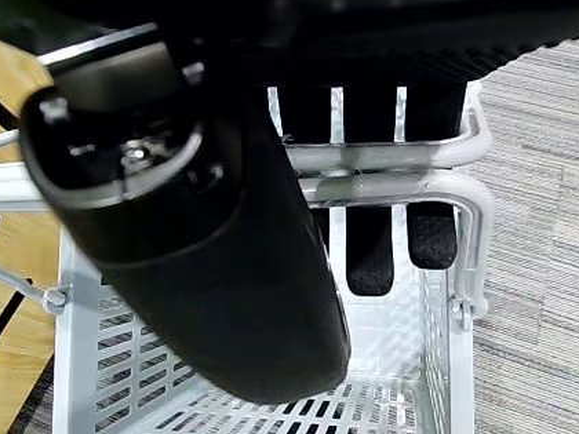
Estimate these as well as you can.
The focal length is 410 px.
* **point x=357, y=407 camera range (centimeters):** 39
* **distance camera to point x=230, y=298 (centimeters):** 7
* **point x=539, y=414 vs point x=495, y=167 farther:** point x=495, y=167
* **measured depth of point x=174, y=403 (centimeters):** 37
* **point x=501, y=383/point x=218, y=276 closer to camera:** point x=218, y=276
* **spatial distance point x=357, y=407 to point x=230, y=298 (centimeters):** 36
